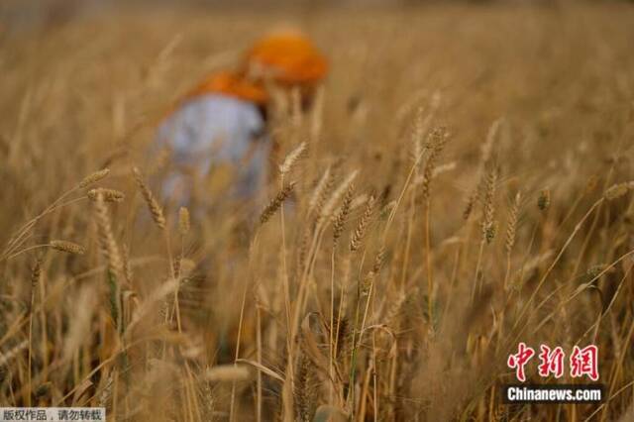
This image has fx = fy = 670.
Depth to the orange head covering near (286, 59), please.
=> ~2.34 m.
Camera distance of the blurred person?
=> ~2.24 m.
The spot at (145, 239): less than 4 m from camera?
=> Yes.
Between the spot at (327, 201) and the spot at (202, 315), which is further from where the shot was taken?
=> The spot at (202, 315).
Guess how far the spot at (588, 345) is from the lens.
=> ~1.29 m.
